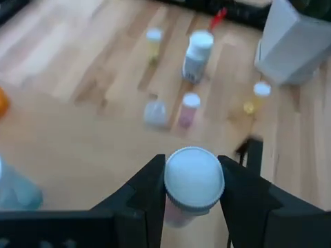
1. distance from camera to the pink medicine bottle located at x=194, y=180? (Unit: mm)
86 mm
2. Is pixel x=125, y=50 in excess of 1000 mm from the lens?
no
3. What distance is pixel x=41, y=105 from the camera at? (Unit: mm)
210 mm
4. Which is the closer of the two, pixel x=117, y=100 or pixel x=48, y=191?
pixel x=48, y=191
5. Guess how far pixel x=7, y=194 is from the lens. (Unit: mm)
132 mm
